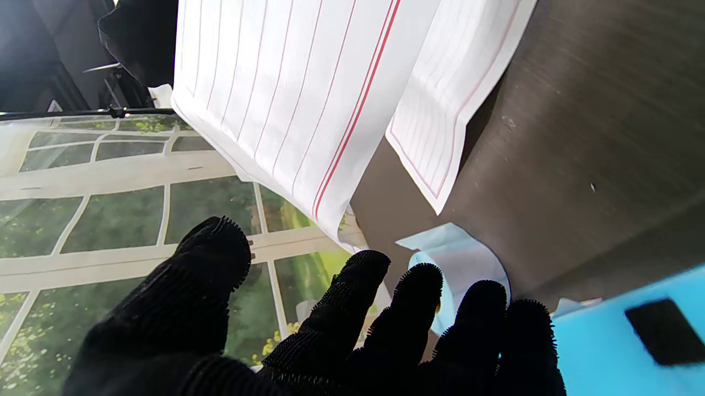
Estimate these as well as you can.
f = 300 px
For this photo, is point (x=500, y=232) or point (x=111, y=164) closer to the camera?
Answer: Point (x=500, y=232).
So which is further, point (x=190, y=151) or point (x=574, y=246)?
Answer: The more distant is point (x=190, y=151).
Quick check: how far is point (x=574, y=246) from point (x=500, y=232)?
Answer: Best guess: 2.7 in.
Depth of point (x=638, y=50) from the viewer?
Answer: Looks like 6.1 in.
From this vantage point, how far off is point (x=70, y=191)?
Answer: I'd estimate 26.4 in.
